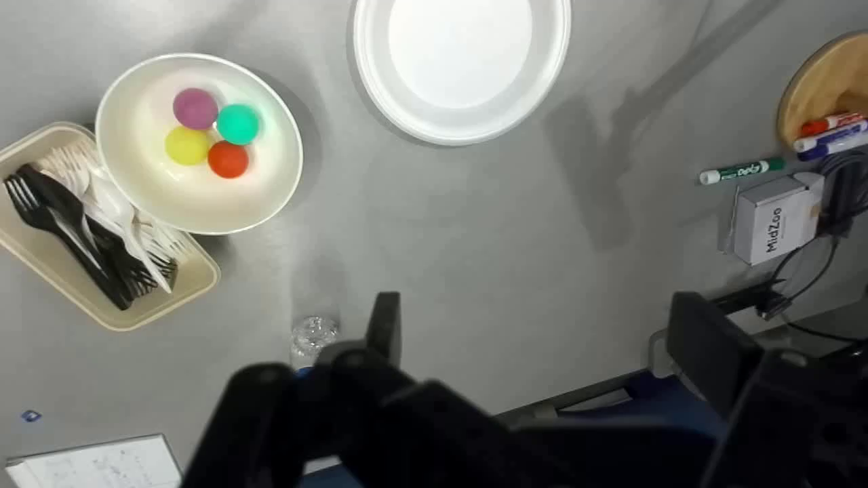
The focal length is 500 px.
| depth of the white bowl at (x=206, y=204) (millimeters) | 525 |
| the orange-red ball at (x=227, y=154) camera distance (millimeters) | 496 |
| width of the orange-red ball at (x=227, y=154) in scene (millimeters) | 38 |
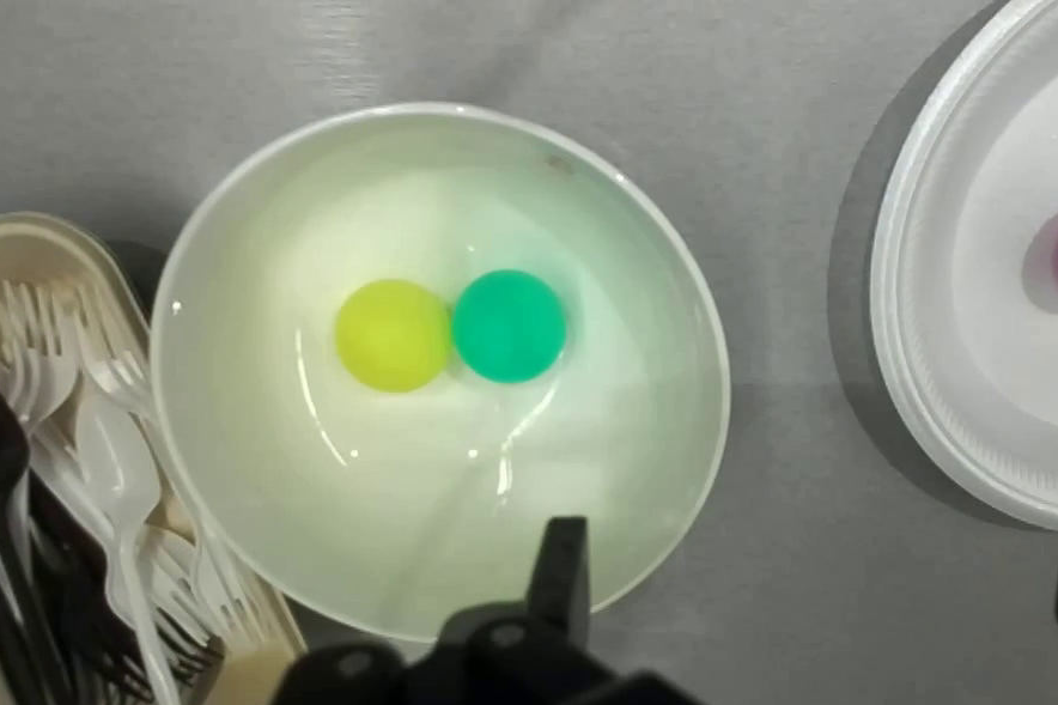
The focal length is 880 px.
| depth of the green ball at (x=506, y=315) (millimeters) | 295 |
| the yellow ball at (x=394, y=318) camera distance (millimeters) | 303 |
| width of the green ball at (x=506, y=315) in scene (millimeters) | 39 |
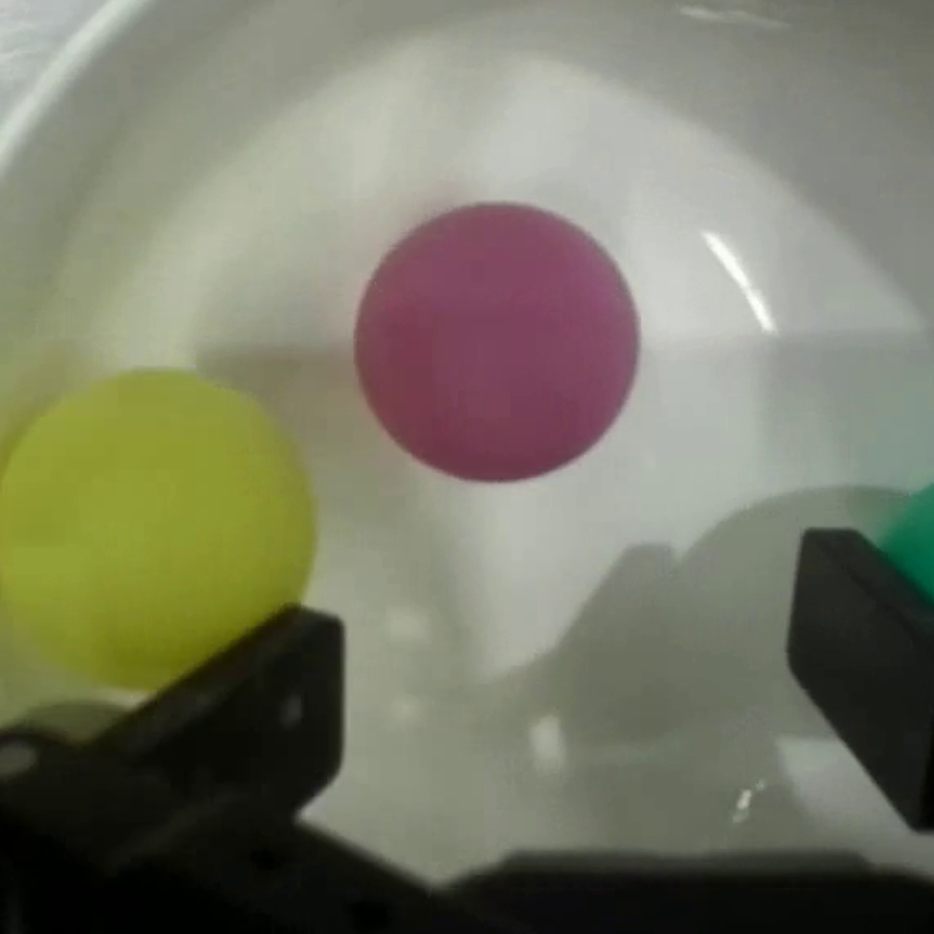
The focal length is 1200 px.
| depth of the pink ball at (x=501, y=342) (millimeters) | 182 |
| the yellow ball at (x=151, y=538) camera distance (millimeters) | 141 |
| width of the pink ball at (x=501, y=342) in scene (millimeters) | 43 |
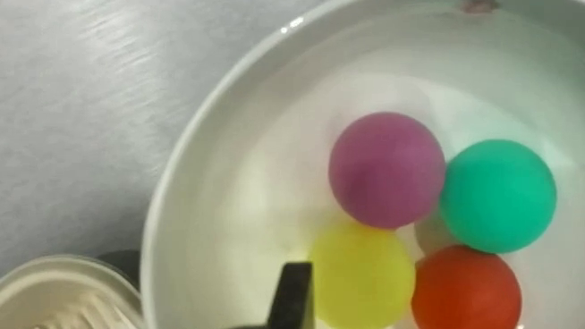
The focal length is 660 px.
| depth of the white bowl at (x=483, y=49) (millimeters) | 213 |
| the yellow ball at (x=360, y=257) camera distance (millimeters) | 223 |
